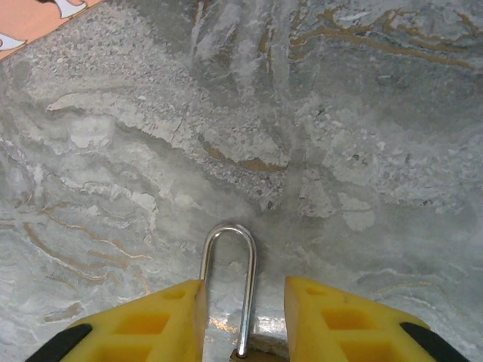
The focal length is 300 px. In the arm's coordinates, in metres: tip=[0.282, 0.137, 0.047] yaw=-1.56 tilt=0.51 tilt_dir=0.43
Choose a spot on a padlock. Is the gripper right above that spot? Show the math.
Padlock: at (230, 279)
Going straight down, the gripper lands at: (262, 265)
Gap right in the picture ≈ -0.014 m
Gap up in the picture ≈ -0.007 m
Picture right, in the arm's axes = (cos(yaw), sin(yaw)) = (cos(-1.56), sin(-1.56)) = (0.011, -1.000)
Picture up, in the arm's axes = (-sin(yaw), cos(yaw)) = (1.000, 0.011)
Move = gap right · picture right + gap up · picture up = -0.014 · (0.011, -1.000) + (-0.007) · (1.000, 0.011) = (-0.007, 0.014) m
Goal = tip + move = (0.282, 0.137) + (-0.007, 0.014) = (0.275, 0.151) m
Distance to move = √((-0.007)² + 0.014²) = 0.016 m
Lined up (within 0.02 m)? 0.016 < 0.02, so yes
